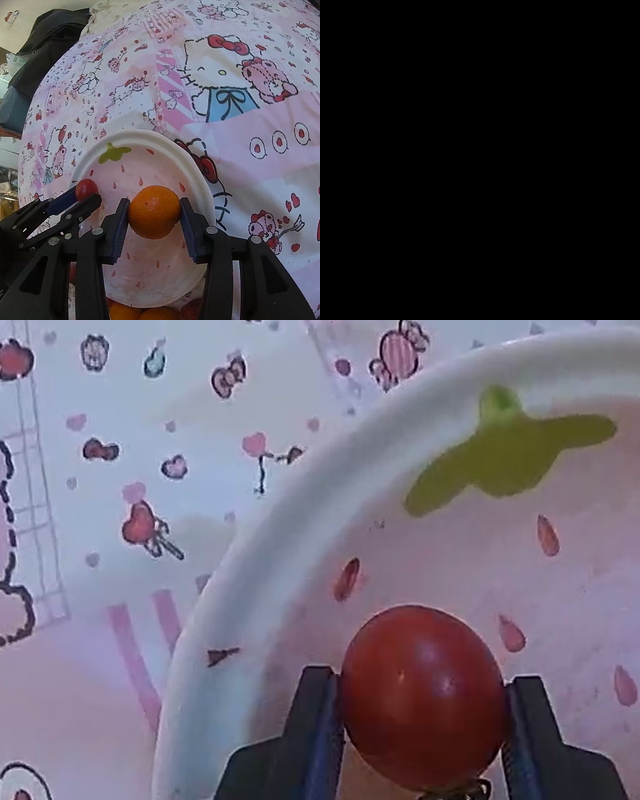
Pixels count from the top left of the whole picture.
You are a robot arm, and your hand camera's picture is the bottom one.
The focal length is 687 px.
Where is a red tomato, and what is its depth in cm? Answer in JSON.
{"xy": [423, 693], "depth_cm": 10.6}
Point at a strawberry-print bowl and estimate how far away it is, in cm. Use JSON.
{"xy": [637, 374], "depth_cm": 14.9}
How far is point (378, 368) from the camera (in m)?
0.15
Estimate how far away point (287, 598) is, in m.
0.13
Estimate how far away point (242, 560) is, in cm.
12.6
